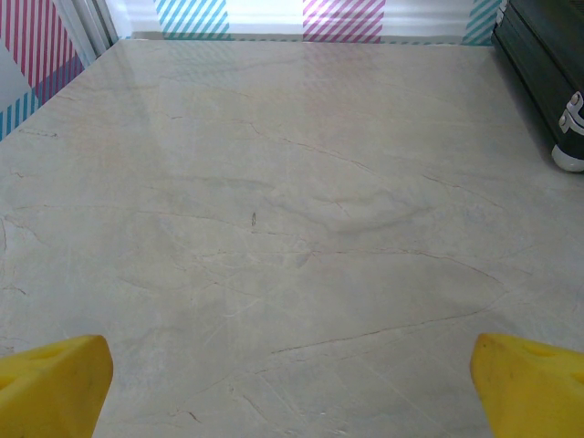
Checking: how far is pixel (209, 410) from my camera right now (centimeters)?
Approximately 14.4 centimeters.
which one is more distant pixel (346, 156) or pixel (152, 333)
I'd go with pixel (346, 156).
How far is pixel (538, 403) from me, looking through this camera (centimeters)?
About 7.1 centimeters from the camera.
